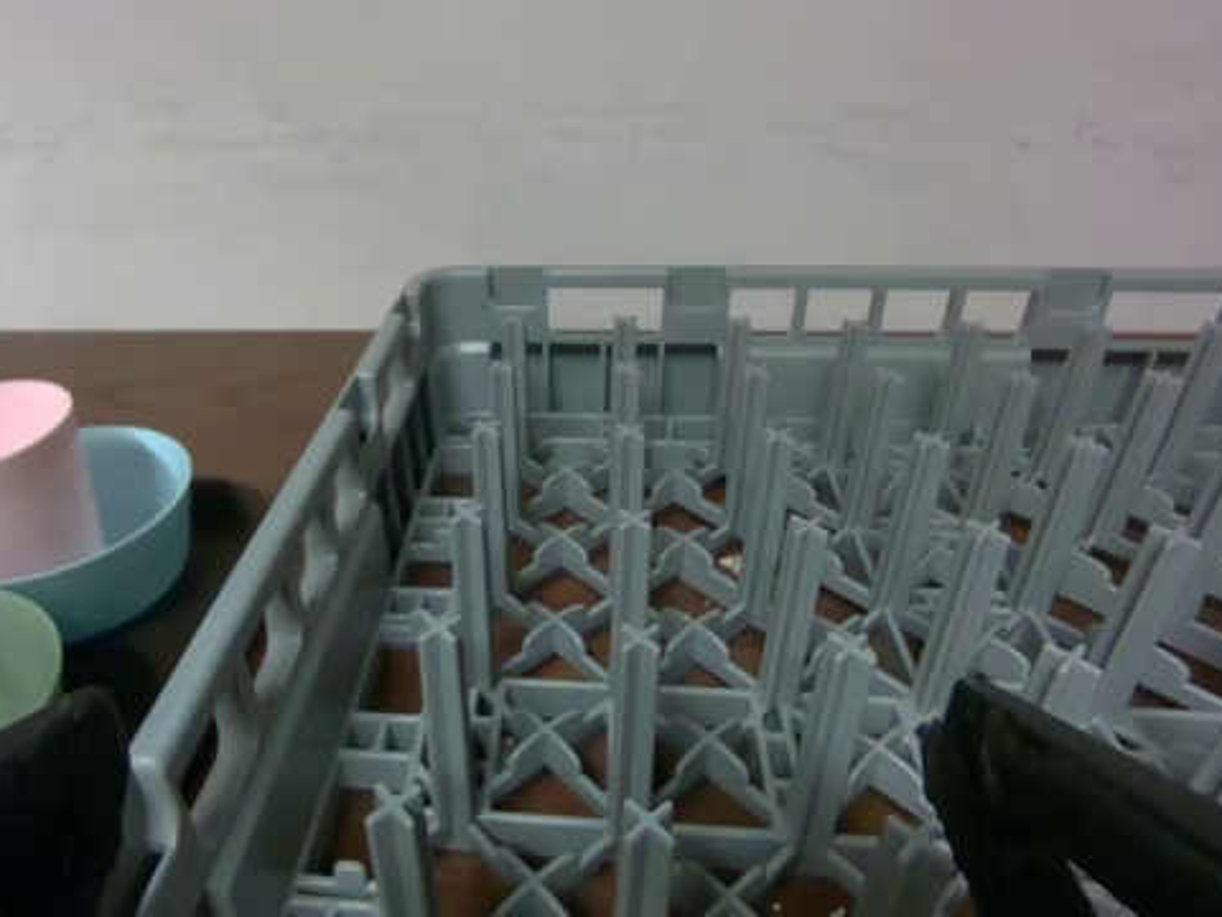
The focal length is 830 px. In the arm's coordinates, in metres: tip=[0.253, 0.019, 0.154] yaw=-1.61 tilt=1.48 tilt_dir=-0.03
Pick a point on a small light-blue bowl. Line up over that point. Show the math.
Small light-blue bowl: pixel (95, 594)
Going straight down, the gripper lands: below the image
Error right in the image ≈ -0.180 m
Error up in the image ≈ 0.194 m
Image right, in the arm's axes = (cos(yaw), sin(yaw)) = (cos(-1.61), sin(-1.61)) = (-0.039, -0.999)
Image up, in the arm's axes = (-sin(yaw), cos(yaw)) = (0.999, -0.039)
Move = error right × image right + error up × image up = -0.180 × (-0.039, -0.999) + 0.194 × (0.999, -0.039) = (0.201, 0.172) m
New position = tip + move = (0.253, 0.019) + (0.201, 0.172) = (0.454, 0.191) m
Distance to move = √(0.201² + 0.172²) = 0.265 m
Lined up already (within 0.02 m)? 0.265 ≥ 0.02, so no
